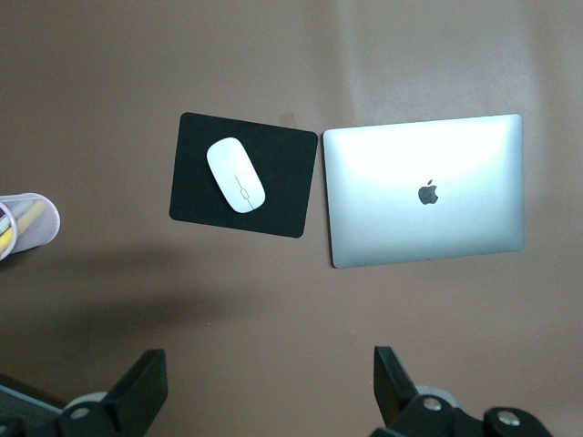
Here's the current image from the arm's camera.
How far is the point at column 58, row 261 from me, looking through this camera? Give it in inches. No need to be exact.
approximately 21 inches

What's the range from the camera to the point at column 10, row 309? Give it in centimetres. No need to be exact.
approximately 54 centimetres

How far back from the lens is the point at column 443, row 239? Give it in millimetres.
approximately 545 millimetres

